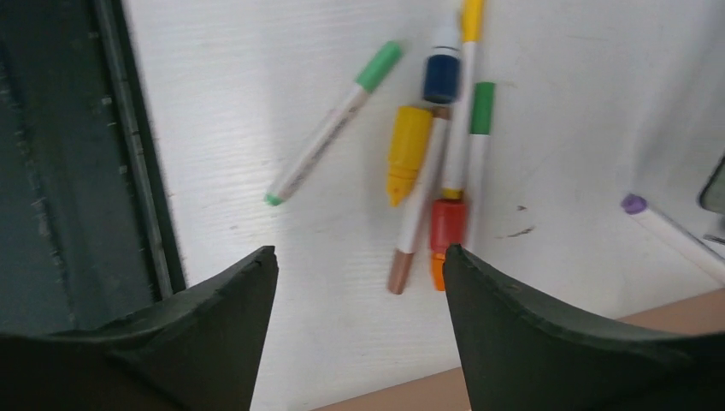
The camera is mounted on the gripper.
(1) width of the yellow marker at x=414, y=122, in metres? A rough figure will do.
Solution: 0.02
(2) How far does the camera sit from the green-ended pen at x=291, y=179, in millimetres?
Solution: 232
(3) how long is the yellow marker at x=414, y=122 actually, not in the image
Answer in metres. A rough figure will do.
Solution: 0.06
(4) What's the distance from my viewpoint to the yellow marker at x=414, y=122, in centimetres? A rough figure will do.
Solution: 21
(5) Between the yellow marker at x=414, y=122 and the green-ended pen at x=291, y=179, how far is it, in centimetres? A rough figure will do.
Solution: 8
